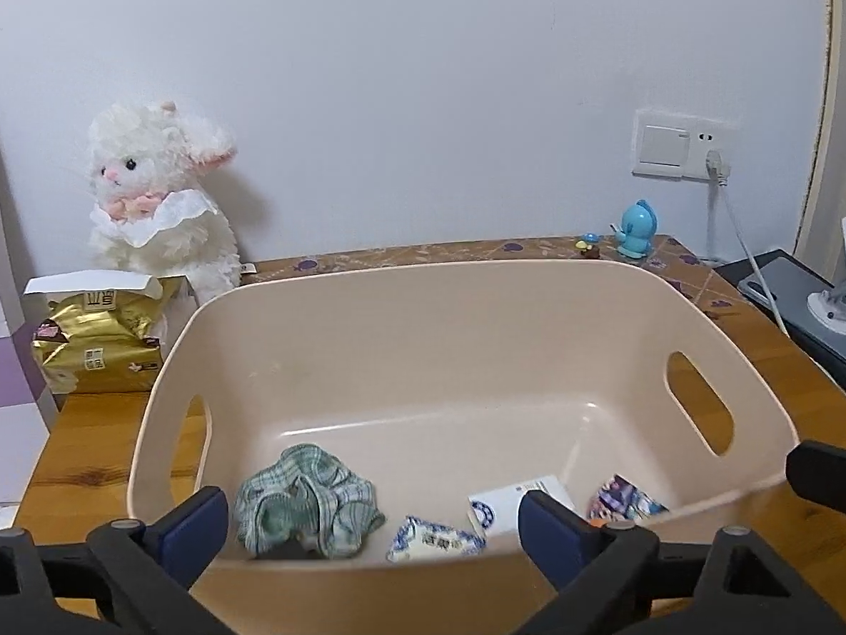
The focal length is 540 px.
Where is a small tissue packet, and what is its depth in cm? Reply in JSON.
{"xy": [435, 538], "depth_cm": 28.2}
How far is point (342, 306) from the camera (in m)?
0.341
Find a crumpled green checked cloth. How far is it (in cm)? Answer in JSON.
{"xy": [307, 499], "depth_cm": 29.0}
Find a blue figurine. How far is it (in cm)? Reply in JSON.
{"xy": [635, 229], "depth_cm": 58.8}
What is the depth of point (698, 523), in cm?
17.3
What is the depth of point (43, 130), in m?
0.494
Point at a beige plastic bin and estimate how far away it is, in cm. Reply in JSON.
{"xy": [446, 288], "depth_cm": 34.1}
